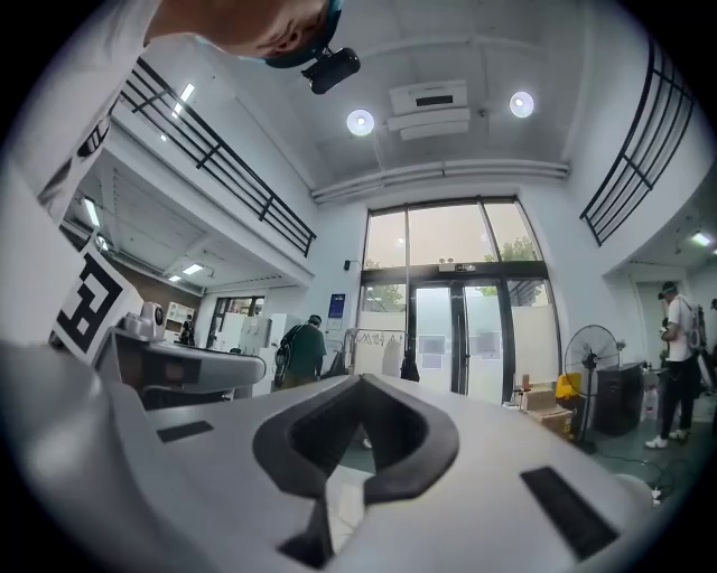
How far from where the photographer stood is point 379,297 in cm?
305.3

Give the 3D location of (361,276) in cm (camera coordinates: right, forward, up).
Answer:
(-3.9, 322.6, 23.1)

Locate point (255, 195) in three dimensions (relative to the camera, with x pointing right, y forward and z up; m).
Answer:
(-1.783, 2.311, 1.560)

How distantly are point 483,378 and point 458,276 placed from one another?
1659 mm

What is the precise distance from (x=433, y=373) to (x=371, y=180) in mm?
3926

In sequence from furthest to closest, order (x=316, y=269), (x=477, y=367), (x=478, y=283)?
(x=316, y=269)
(x=478, y=283)
(x=477, y=367)

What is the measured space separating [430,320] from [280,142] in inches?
175.26

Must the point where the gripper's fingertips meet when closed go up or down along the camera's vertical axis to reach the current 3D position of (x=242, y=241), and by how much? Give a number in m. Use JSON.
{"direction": "up", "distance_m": 0.708}

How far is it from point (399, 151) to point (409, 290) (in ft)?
10.737

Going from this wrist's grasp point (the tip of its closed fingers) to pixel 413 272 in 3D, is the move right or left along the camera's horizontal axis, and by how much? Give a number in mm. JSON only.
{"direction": "right", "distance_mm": 912}

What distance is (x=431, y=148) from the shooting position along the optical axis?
303.8 centimetres

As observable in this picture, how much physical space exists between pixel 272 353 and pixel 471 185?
16.294 feet

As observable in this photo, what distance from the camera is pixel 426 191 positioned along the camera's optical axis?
3.198m

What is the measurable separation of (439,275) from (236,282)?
4.939 m

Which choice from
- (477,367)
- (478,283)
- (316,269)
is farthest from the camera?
(316,269)

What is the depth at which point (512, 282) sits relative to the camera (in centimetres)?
227.8

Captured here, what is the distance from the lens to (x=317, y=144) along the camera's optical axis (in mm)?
3264

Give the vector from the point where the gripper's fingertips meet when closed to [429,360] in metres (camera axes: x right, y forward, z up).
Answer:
(1.030, 2.288, -1.060)

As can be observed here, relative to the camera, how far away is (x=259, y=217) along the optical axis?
93.10 inches

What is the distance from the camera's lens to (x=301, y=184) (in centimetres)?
341.7

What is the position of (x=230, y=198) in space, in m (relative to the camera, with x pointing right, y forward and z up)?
(-1.726, 1.694, 1.174)

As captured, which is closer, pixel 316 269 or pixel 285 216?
pixel 285 216

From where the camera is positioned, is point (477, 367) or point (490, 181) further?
point (490, 181)

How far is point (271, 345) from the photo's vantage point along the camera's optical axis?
2.642 meters

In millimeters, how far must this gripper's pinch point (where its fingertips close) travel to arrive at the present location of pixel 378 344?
2599

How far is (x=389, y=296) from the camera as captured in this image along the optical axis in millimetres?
2997

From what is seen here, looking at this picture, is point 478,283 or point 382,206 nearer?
point 478,283
